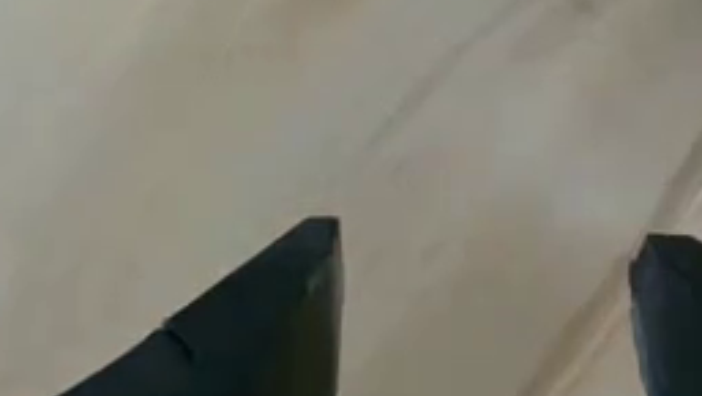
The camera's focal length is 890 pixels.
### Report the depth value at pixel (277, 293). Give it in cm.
8.5

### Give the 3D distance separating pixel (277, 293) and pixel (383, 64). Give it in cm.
11.6

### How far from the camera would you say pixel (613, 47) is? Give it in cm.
19.1

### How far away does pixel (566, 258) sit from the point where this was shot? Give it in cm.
19.1

